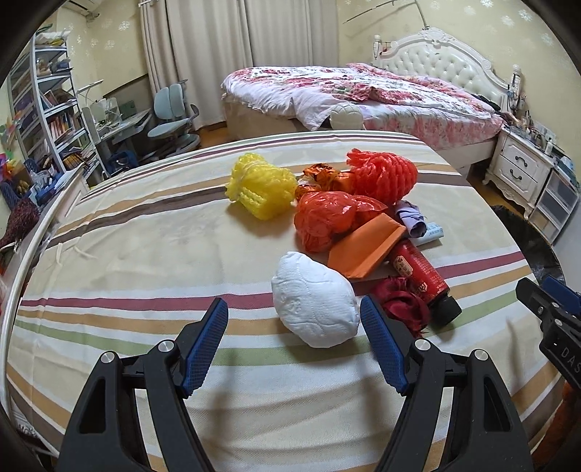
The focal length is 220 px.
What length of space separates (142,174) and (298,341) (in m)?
0.404

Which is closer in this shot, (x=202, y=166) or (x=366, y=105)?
(x=202, y=166)

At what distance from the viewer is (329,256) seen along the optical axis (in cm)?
15.9

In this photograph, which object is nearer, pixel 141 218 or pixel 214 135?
pixel 141 218

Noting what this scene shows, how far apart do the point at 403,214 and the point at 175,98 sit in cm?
243.2

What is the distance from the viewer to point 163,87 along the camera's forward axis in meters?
1.689

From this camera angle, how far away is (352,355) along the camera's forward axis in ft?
0.392

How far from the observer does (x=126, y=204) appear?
264mm

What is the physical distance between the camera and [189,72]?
1735 mm

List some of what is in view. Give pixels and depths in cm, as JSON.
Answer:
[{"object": "striped bed", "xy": [145, 246], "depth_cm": 19.9}]

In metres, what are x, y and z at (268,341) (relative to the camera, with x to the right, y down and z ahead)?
(-0.016, 0.061, 0.130)

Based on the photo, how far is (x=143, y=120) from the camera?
152.7cm

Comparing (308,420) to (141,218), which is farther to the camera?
(141,218)

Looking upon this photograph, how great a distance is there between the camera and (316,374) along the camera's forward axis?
0.113 metres

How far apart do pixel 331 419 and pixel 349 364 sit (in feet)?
0.118

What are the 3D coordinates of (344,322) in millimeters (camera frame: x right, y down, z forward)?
(25, 39, 104)

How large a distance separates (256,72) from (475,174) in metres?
2.043

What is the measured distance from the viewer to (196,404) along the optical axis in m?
0.100
